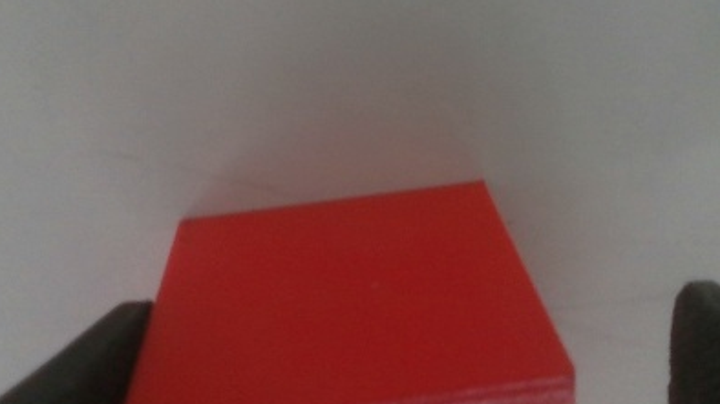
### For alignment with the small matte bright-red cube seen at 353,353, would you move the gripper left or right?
left

